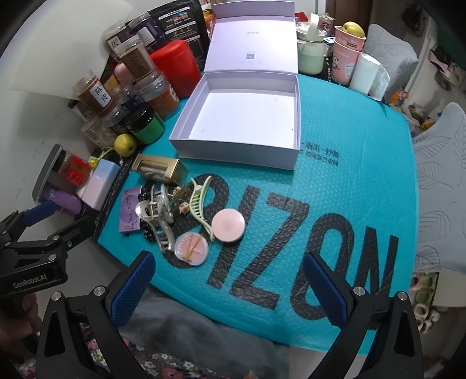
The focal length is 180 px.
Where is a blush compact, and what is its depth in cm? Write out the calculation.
Pixel: (191, 248)
Opposite edges: (184, 262), (199, 233)
Size in pixels = sqrt((199 - 184)^2 + (262 - 233)^2) = 33 px
Actual size ≈ 5.1 cm
Depth = focal length * actual size / size in pixels = 180 * 5.1 / 33 = 27.8 cm
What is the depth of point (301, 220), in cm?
26.5
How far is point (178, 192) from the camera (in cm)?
29.3
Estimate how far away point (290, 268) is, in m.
0.242
